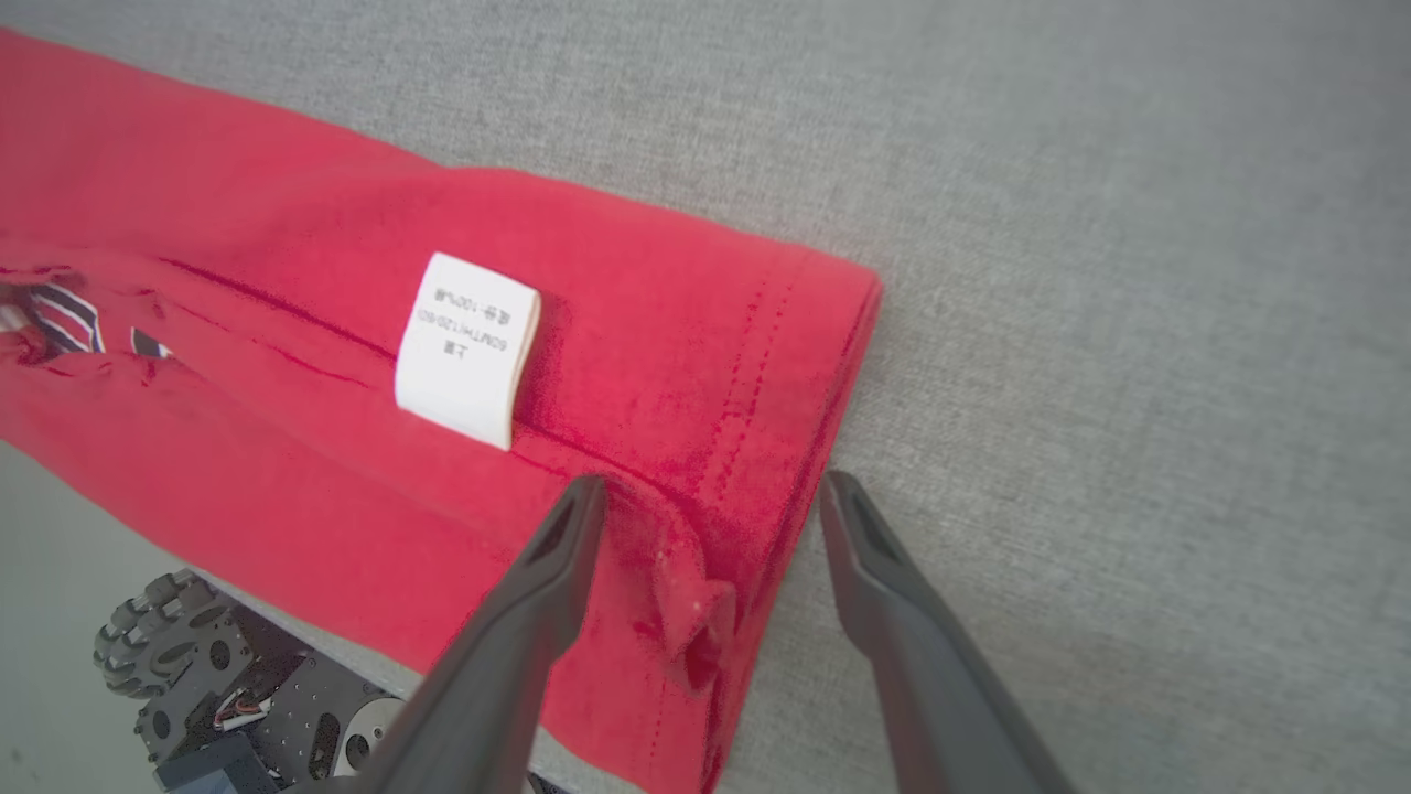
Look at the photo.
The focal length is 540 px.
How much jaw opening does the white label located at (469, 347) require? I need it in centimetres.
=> 2.4 cm.
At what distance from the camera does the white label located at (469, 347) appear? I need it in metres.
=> 0.100 m.
